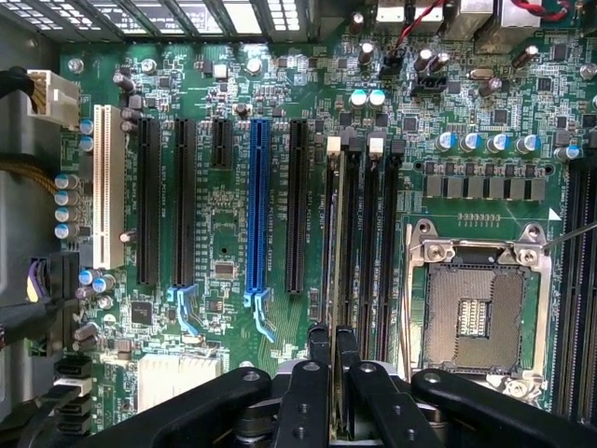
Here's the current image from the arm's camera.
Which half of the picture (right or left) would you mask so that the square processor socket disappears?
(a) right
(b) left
a

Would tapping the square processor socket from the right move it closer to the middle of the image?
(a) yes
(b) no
a

